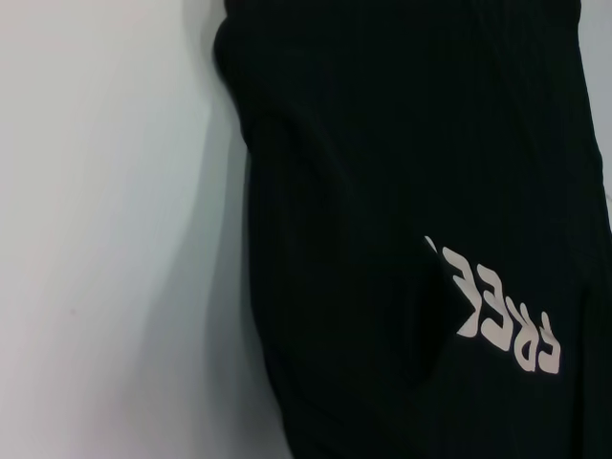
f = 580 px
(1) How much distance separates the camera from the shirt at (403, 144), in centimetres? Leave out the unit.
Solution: 35.1
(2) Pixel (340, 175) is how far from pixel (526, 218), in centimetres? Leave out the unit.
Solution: 25.4
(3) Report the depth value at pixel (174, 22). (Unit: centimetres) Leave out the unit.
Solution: 24.3
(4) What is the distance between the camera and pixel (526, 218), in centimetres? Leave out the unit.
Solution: 46.0
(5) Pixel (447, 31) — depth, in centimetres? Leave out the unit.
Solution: 44.1
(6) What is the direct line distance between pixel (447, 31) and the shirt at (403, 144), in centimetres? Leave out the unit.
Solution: 14.2
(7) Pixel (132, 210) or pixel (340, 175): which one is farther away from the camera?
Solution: pixel (340, 175)
